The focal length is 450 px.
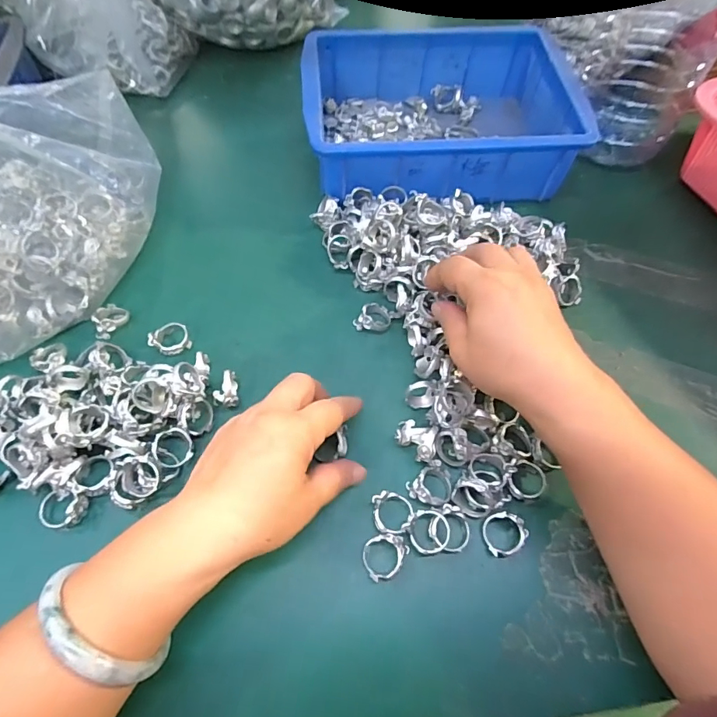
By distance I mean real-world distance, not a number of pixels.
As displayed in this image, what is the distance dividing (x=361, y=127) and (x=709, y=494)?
16.66 inches

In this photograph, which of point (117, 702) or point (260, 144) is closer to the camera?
point (117, 702)

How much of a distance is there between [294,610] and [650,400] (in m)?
0.290

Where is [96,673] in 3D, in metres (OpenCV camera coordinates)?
(-0.112, 0.135, 0.191)

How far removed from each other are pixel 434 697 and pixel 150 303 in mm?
336

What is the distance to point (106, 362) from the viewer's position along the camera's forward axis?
326mm

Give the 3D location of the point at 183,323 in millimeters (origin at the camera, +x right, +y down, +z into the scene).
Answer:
(-140, -28, 356)

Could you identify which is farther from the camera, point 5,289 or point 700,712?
point 5,289

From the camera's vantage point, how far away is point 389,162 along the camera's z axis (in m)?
0.379

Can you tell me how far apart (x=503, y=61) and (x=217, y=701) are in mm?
594

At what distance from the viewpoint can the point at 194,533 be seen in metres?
0.220

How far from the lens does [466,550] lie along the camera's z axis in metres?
0.283

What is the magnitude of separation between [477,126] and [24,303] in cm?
44.4

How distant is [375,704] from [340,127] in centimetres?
48.1

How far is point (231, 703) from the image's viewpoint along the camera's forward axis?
24.5 cm

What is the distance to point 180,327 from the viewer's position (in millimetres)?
348

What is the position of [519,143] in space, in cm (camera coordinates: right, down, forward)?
(13.4, -18.0, 37.4)

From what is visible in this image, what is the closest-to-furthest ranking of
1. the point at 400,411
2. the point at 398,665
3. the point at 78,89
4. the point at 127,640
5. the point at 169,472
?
the point at 127,640 → the point at 398,665 → the point at 169,472 → the point at 400,411 → the point at 78,89

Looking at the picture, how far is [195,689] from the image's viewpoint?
246 millimetres

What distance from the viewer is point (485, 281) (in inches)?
10.17

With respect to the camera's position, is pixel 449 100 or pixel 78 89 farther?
pixel 449 100

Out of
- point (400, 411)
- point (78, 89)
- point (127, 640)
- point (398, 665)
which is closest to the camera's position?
point (127, 640)

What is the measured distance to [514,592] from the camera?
0.896 feet
